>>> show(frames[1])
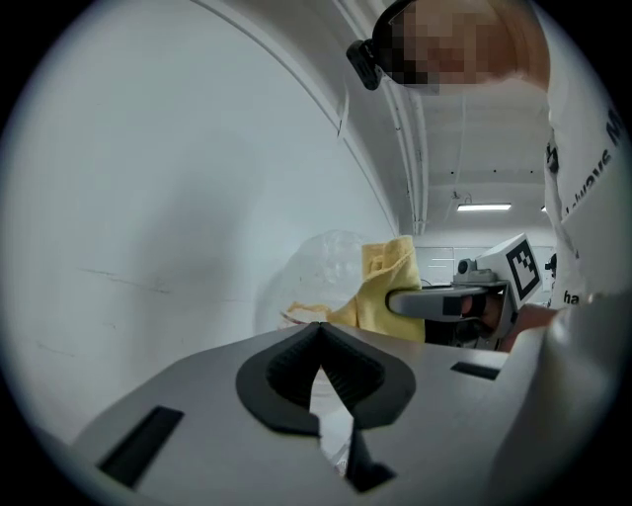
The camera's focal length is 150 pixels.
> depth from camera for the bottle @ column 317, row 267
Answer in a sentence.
The depth at the bottle @ column 317, row 267 is 26.5 cm.
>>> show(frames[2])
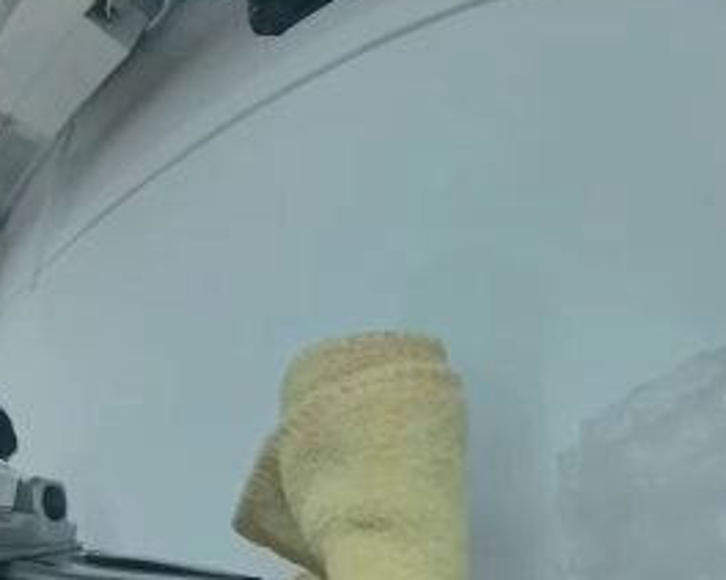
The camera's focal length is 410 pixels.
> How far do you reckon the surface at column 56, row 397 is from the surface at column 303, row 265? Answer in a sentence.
Measured point to point, the surface at column 56, row 397 and the surface at column 303, row 265 are 117.5 cm apart.
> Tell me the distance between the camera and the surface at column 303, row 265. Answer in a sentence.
The depth at the surface at column 303, row 265 is 69.1 cm.
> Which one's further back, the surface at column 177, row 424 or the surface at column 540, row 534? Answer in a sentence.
Of the surface at column 177, row 424 and the surface at column 540, row 534, the more remote from the camera is the surface at column 177, row 424.
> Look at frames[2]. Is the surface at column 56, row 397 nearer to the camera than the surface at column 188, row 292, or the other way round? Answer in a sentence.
Looking at the surface at column 188, row 292 and the surface at column 56, row 397, the camera sits closer to the surface at column 188, row 292.
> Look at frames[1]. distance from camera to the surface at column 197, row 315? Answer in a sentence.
The estimated depth of the surface at column 197, row 315 from the camera is 23.9 cm.
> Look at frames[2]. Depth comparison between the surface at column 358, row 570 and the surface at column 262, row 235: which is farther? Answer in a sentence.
Looking at the surface at column 358, row 570 and the surface at column 262, row 235, the one further back is the surface at column 262, row 235.
